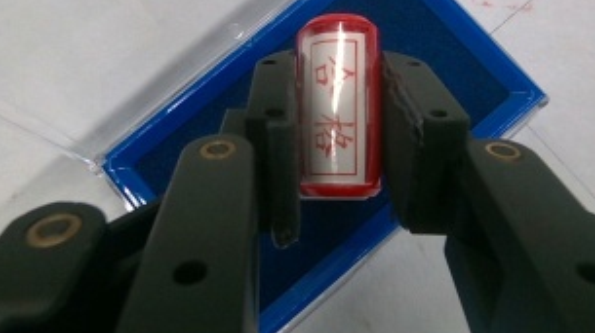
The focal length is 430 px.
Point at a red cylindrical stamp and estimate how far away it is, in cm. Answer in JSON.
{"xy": [338, 45], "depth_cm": 10.6}
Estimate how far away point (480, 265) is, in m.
0.076
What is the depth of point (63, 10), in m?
0.169
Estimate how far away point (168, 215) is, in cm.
6.4
